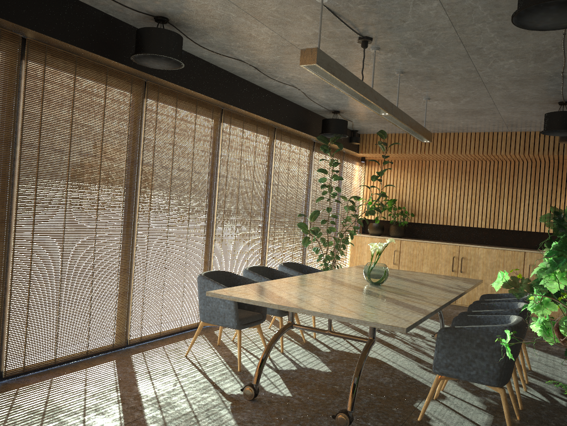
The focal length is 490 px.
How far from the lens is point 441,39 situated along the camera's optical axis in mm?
4830

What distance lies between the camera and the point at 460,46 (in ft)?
16.4

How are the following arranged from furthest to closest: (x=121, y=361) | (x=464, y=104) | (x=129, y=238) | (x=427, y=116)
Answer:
(x=427, y=116)
(x=464, y=104)
(x=129, y=238)
(x=121, y=361)

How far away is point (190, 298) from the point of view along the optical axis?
6540mm

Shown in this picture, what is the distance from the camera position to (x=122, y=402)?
4126 millimetres

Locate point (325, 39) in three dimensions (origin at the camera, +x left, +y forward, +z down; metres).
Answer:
(-0.44, 5.06, -1.79)

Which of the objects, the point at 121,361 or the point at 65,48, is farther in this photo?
the point at 121,361

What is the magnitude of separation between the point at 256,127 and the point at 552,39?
13.9 feet

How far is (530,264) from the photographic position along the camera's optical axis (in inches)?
375

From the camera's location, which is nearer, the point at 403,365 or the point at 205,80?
the point at 403,365

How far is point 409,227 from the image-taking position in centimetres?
1152

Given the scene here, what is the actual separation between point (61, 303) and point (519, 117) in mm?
7282

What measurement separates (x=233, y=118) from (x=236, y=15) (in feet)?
8.40

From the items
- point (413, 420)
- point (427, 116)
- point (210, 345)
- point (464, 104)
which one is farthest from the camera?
point (427, 116)

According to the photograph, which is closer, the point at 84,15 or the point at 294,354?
the point at 84,15

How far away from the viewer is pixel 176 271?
20.6 ft

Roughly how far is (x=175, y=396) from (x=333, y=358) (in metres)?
2.14

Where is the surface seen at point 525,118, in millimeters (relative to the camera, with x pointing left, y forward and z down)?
(-3992, 8111, -1550)

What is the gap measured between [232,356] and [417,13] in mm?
4024

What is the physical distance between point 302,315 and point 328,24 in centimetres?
486

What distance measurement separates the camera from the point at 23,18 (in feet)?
13.4

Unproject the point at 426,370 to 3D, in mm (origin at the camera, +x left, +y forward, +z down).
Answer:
(-1639, 5621, 1797)

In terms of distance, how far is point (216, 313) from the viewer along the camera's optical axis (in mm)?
5292
